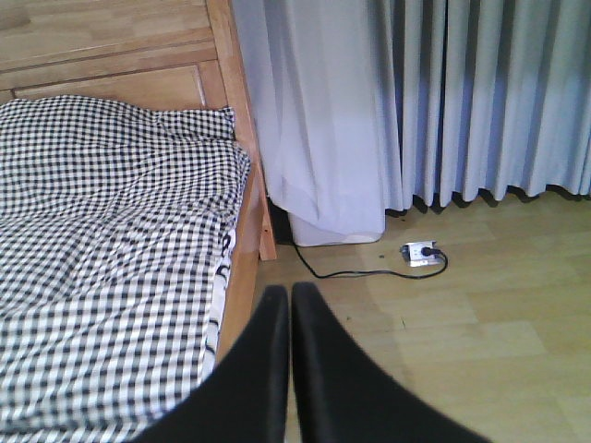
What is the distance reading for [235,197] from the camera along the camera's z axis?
44.74 inches

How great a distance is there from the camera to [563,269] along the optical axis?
4.797ft

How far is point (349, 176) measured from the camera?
1.573m

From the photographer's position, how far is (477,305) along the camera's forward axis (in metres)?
1.377

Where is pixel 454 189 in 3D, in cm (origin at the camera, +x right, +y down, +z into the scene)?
(66.9, -5.1, 181.7)

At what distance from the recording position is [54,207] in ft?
3.710

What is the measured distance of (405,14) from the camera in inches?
57.23

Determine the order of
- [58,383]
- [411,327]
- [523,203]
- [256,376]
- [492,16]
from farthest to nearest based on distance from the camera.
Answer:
[523,203] → [492,16] → [411,327] → [58,383] → [256,376]

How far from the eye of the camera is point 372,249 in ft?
5.500

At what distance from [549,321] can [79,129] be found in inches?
55.27

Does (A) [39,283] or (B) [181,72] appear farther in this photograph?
(B) [181,72]

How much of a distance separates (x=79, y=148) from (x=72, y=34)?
356 millimetres

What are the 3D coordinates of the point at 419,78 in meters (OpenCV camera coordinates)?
(0.468, -0.432, 1.605)

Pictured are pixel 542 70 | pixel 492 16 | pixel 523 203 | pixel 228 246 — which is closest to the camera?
pixel 228 246

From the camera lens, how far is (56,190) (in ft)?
3.920

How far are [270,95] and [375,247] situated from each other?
66.9cm

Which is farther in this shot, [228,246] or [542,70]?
[542,70]

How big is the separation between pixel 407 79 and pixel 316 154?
0.405 m

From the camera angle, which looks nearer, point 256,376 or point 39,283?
point 256,376

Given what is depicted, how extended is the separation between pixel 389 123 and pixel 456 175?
1.234 feet

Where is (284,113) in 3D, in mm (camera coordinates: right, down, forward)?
(-2, -298, 1520)

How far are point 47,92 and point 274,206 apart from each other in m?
0.821

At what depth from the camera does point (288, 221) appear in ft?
5.690
